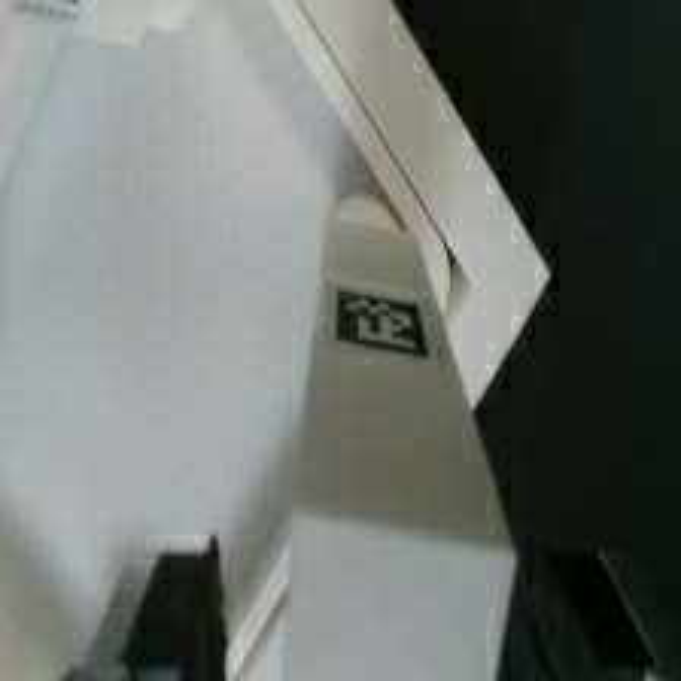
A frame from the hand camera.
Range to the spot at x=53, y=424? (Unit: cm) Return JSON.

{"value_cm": 21.4}

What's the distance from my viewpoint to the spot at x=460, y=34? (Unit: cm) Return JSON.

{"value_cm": 18.7}

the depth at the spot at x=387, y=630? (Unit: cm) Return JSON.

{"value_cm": 7.2}

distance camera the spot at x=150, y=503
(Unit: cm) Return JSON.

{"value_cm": 21.9}

